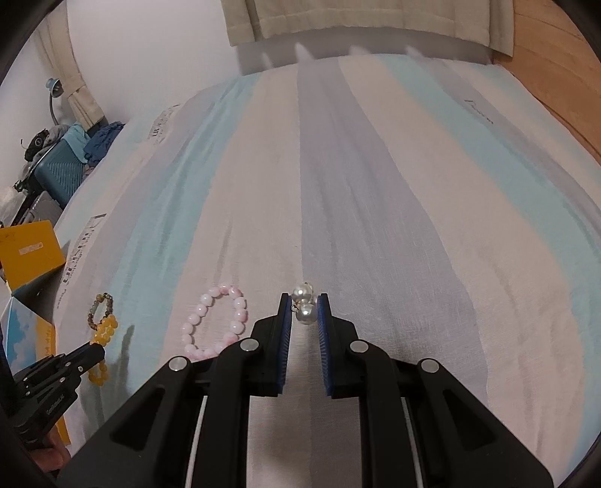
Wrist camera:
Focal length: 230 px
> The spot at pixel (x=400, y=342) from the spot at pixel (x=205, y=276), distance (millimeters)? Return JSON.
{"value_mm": 200}
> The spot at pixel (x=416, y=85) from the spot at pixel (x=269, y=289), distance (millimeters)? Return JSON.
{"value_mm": 666}
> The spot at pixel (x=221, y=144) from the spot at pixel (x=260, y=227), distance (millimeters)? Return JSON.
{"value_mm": 286}
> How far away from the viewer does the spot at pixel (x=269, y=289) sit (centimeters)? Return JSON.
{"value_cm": 20.9}
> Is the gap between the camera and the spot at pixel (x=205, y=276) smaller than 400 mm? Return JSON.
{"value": true}
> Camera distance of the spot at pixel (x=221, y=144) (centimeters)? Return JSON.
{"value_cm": 43.2}
